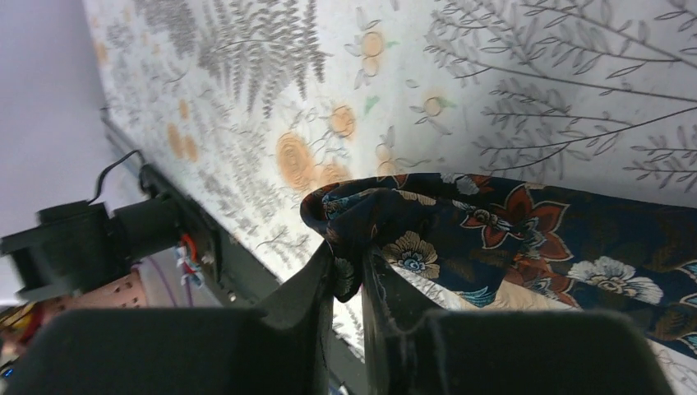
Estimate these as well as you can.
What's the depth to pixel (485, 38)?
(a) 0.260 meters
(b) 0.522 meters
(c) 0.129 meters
(c) 0.129 meters
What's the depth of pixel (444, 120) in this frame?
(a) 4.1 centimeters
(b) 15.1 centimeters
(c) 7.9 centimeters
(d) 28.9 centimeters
(b) 15.1 centimeters
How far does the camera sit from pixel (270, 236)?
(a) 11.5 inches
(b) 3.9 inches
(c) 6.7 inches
(a) 11.5 inches
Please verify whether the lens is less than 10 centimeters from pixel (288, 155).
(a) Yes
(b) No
(b) No
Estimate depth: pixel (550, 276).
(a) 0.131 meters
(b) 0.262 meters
(a) 0.131 meters
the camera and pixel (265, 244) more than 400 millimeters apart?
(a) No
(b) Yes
(a) No
